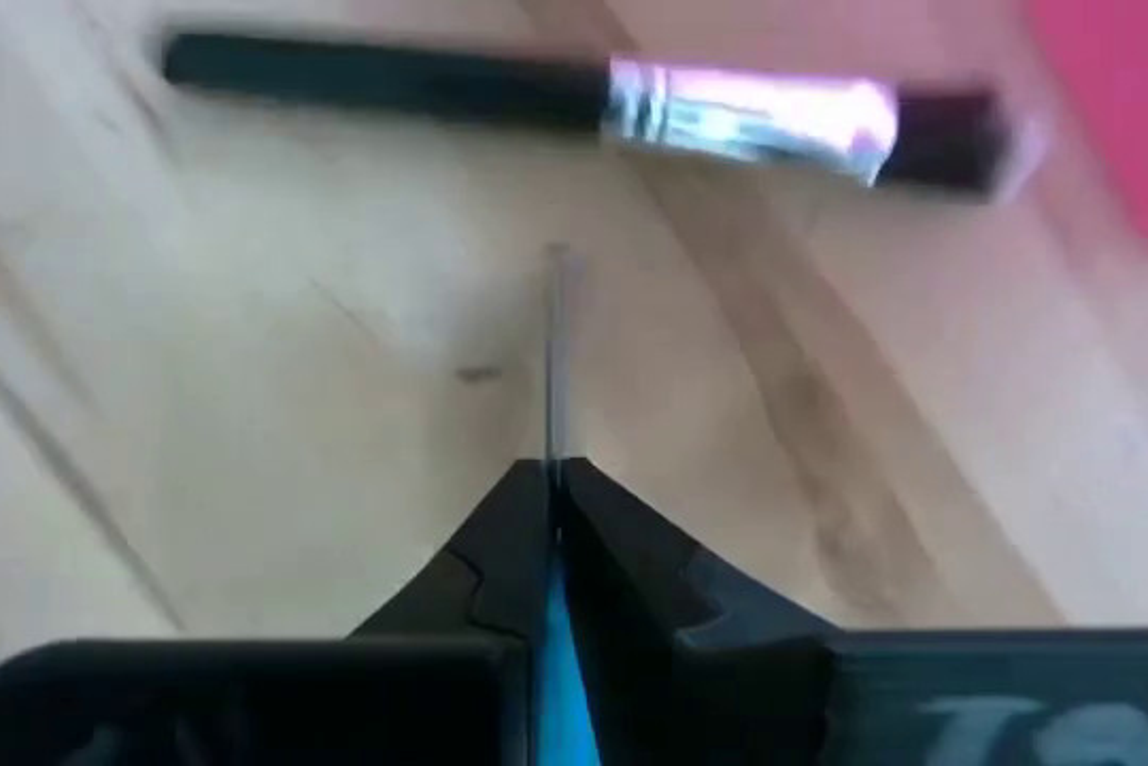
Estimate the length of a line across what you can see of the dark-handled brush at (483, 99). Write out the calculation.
Physical size: about 14.6 cm
Opposite edges: (165, 71), (1025, 147)
Size in pixels = sqrt((1025 - 165)^2 + (147 - 71)^2) = 863 px
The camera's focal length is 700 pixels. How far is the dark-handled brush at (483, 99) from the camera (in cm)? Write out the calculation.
Depth = focal length * physical size / size in pixels = 700 * 14.6 / 863 = 11.8 cm
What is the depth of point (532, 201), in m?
0.122
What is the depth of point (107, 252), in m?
0.126
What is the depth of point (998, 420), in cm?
12.6
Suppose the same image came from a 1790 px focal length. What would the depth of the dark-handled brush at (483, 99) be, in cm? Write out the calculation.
Depth = focal length * physical size / size in pixels = 1790 * 14.6 / 863 = 30.3 cm
